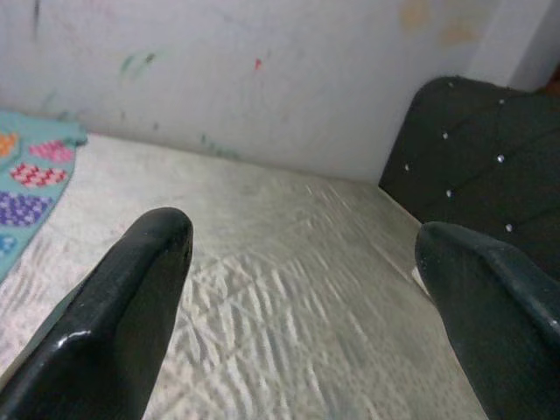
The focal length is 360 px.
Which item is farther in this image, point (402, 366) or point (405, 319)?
point (405, 319)

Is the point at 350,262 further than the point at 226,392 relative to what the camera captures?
Yes

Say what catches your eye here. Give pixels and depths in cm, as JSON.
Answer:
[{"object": "marked white wall", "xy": [262, 70], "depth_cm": 136.1}]

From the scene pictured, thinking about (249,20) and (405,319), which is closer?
(405,319)

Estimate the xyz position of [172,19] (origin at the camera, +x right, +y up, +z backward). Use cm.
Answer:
(-38.3, 64.9, -122.0)

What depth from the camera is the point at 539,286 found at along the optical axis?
0.067 m

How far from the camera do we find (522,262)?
0.073 metres

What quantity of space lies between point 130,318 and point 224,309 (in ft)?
2.093

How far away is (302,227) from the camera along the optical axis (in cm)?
107.9

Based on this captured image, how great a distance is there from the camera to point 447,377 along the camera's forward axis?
685 mm

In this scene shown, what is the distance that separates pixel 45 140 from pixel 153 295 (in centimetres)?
124.3

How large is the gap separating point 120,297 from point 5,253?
0.752 metres

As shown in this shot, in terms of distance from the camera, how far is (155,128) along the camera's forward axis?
4.453 feet

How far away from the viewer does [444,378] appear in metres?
0.679

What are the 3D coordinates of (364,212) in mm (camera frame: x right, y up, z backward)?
(305, -14, -1355)

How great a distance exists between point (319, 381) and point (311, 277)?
293mm

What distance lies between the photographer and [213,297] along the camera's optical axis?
694 mm

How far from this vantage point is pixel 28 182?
86.7cm
